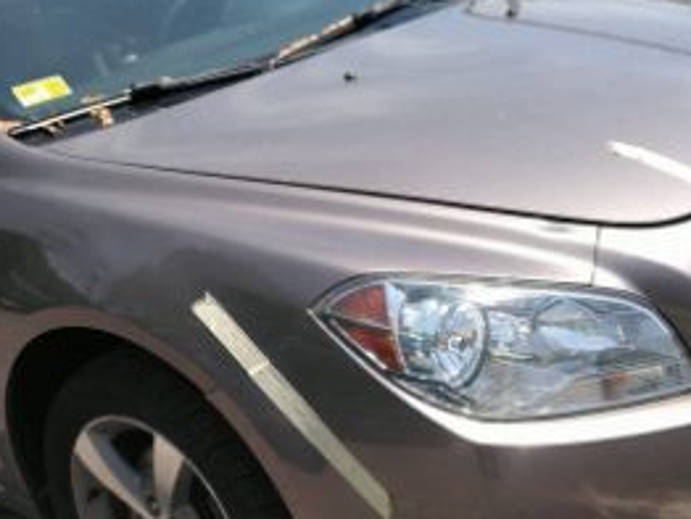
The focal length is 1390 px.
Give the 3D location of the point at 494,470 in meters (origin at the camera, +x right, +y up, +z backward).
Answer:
(0.24, -0.34, -2.25)

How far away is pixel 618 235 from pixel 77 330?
3.63 feet

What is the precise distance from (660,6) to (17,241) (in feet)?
5.64

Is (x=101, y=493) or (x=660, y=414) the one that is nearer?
(x=660, y=414)

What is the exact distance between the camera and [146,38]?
3.35 meters

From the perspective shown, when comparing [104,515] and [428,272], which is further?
[104,515]

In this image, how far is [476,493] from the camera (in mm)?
2275

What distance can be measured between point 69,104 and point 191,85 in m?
0.27

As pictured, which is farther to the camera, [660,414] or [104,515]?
[104,515]

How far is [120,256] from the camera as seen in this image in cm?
264

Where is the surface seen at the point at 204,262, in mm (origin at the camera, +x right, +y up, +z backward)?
(-256, -5, -2512)

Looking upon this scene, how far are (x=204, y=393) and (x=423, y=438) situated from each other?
47 cm

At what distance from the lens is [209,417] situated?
101 inches

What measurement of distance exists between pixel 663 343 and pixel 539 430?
252 millimetres

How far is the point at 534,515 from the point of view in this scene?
2274 millimetres

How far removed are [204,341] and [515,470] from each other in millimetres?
608

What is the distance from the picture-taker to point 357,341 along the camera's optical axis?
233cm

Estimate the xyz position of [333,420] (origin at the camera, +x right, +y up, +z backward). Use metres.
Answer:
(-0.02, -0.27, -2.36)

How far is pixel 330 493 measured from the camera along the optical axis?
2.40 metres

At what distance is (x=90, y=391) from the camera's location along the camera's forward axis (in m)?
2.80

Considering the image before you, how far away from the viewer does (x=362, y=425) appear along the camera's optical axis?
7.64ft
